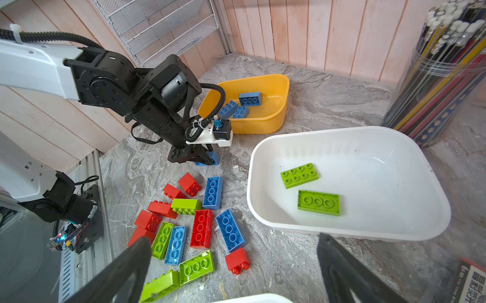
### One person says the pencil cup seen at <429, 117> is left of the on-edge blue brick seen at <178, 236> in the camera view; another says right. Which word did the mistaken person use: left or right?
left

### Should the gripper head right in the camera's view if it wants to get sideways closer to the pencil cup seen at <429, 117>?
yes

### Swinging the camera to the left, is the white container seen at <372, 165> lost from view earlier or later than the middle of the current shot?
earlier

